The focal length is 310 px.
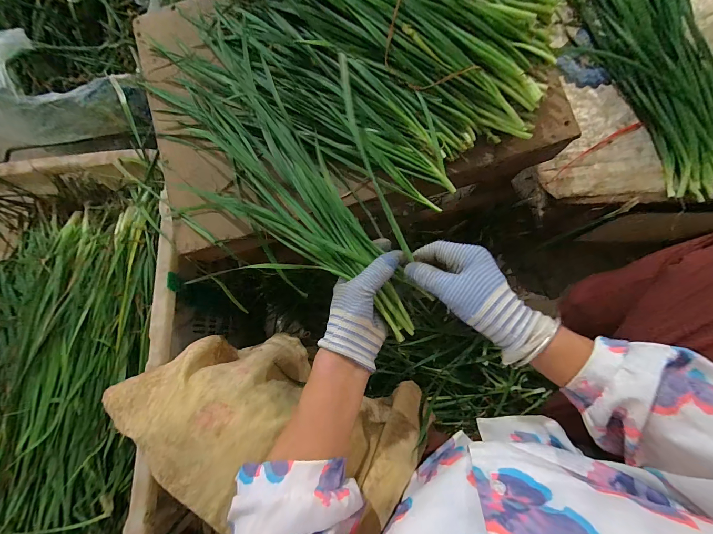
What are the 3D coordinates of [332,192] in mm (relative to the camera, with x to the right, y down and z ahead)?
(-29, -91, 378)

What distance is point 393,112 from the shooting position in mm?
399

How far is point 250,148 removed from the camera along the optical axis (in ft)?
1.37

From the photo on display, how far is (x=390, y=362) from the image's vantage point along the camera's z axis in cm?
64.2

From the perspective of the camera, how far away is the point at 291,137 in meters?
0.41

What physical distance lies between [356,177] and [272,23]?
0.25m

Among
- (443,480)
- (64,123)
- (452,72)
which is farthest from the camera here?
(64,123)

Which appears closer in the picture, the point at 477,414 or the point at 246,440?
the point at 246,440

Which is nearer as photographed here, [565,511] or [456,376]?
[565,511]

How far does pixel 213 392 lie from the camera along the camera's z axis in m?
0.34

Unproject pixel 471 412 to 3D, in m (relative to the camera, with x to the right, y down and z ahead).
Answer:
(0.237, 0.300, 0.637)

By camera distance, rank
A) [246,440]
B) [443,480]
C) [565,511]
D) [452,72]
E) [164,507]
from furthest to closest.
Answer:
[164,507], [452,72], [246,440], [443,480], [565,511]

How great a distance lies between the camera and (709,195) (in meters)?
0.48

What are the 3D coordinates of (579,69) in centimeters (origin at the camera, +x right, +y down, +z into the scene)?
(38.8, -34.3, 54.0)

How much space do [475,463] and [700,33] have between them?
2.562ft

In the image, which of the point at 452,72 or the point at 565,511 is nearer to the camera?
the point at 565,511

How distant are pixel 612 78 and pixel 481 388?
1.974ft

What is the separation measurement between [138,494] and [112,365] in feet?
0.63

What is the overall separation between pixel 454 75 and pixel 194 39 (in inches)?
15.98

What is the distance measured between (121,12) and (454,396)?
1.00 meters

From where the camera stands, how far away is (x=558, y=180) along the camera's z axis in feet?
1.67

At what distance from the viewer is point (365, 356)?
323mm

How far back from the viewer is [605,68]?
53.0 centimetres
